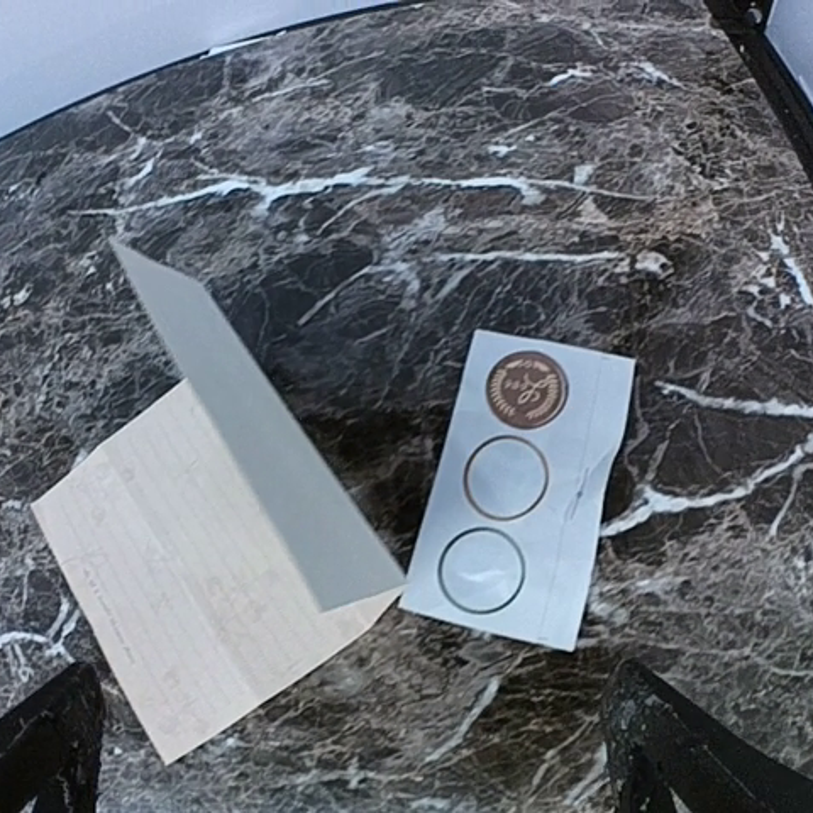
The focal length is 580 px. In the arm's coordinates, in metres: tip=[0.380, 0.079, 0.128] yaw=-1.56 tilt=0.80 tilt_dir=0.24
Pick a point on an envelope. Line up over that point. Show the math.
Envelope: at (222, 563)
Going straight down, the gripper lands at: (430, 647)
Offset right in the image ≈ -0.086 m
Offset up in the image ≈ 0.033 m
Image right, in the arm's axes = (cos(yaw), sin(yaw)) = (cos(-1.56), sin(-1.56)) = (0.011, -1.000)
Image up, in the arm's axes = (-sin(yaw), cos(yaw)) = (1.000, 0.011)
Move = offset right · image right + offset up · image up = -0.086 · (0.011, -1.000) + 0.033 · (1.000, 0.011) = (0.032, 0.086) m
Goal = tip + move = (0.380, 0.079) + (0.032, 0.086) = (0.412, 0.165) m
Length of the move = √(0.032² + 0.086²) = 0.092 m
Already lined up (within 0.02 m)? 0.092 ≥ 0.02, so no
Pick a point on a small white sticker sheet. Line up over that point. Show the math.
Small white sticker sheet: at (505, 554)
Going straight down, the gripper lands at: (430, 647)
Offset right in the image ≈ 0.028 m
Offset up in the image ≈ 0.034 m
Image right, in the arm's axes = (cos(yaw), sin(yaw)) = (cos(-1.56), sin(-1.56)) = (0.011, -1.000)
Image up, in the arm's axes = (-sin(yaw), cos(yaw)) = (1.000, 0.011)
Move = offset right · image right + offset up · image up = 0.028 · (0.011, -1.000) + 0.034 · (1.000, 0.011) = (0.034, -0.028) m
Goal = tip + move = (0.380, 0.079) + (0.034, -0.028) = (0.414, 0.051) m
Length of the move = √(0.034² + (-0.028)²) = 0.044 m
Already lined up (within 0.02 m)? 0.044 ≥ 0.02, so no
